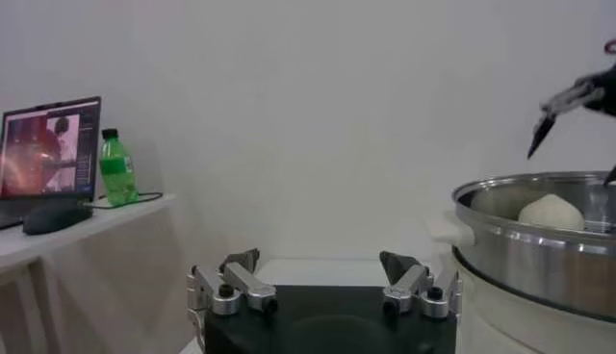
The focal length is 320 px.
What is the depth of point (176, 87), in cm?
82.6
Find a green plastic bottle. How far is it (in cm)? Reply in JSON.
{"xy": [116, 163], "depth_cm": 68.4}
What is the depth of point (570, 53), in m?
0.579
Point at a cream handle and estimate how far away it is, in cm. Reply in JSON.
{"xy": [449, 231], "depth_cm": 37.1}
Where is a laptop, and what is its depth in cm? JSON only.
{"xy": [50, 132], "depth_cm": 81.3}
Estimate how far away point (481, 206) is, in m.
0.454
